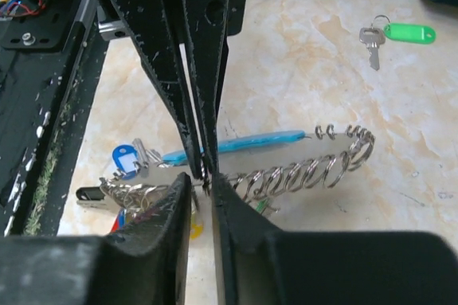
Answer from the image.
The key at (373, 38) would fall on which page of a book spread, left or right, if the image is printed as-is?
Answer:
right
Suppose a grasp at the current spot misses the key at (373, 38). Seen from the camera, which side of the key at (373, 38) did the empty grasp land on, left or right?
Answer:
left
